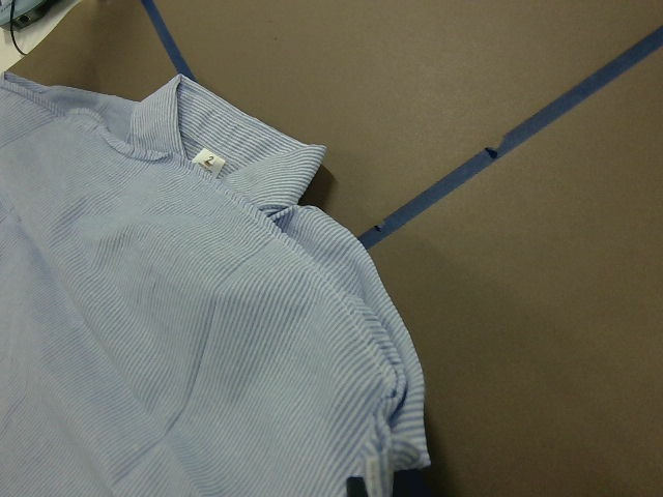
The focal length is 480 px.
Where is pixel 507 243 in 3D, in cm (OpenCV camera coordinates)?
(8.8, -0.2, 24.1)

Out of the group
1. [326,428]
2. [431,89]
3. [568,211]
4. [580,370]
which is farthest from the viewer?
[431,89]

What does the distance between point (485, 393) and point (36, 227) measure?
1.062ft

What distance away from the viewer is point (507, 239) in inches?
9.52

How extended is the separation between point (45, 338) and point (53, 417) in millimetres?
55

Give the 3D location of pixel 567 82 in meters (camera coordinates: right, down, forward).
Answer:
(0.128, -0.090, 0.262)

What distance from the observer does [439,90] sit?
29.1 cm

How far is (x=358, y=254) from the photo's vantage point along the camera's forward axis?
239mm

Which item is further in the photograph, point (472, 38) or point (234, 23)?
point (234, 23)

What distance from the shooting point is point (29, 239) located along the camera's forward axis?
1.159 ft

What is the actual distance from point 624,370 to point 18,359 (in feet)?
1.154

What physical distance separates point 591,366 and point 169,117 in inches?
12.19

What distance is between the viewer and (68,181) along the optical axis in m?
0.353

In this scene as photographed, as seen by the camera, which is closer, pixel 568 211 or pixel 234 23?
pixel 568 211

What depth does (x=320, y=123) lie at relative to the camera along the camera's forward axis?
315mm

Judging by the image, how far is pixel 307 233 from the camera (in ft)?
0.846

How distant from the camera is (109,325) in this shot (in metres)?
0.284

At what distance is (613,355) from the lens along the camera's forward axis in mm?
206

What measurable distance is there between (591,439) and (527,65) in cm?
20.0

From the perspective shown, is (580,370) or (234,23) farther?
(234,23)

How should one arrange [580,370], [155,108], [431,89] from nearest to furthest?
[580,370], [431,89], [155,108]

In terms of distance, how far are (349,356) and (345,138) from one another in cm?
16.0

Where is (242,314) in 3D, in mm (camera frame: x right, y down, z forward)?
(-43, 32, 227)
